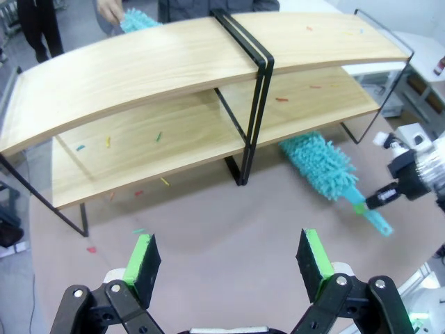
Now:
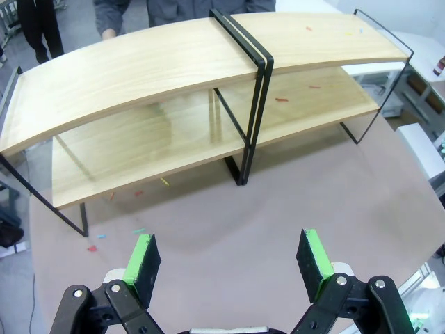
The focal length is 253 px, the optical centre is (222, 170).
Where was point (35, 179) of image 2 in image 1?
[35, 179]
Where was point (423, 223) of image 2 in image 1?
[423, 223]
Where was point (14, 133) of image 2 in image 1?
[14, 133]
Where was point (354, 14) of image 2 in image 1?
[355, 14]
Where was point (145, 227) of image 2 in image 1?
[145, 228]
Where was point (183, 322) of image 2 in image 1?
[183, 322]
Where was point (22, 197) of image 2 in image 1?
[22, 197]
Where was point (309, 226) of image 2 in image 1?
[309, 226]
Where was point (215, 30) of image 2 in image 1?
[215, 29]
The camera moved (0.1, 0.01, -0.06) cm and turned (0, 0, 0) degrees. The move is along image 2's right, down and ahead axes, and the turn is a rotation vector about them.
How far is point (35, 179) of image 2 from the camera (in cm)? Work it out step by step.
In image 1: (35, 179)
Lens distortion: too large to triangulate
Estimated depth ≈ 147.0 cm
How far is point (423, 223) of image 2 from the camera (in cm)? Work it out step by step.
In image 1: (423, 223)
Lens distortion: too large to triangulate
Estimated depth ≈ 58.2 cm
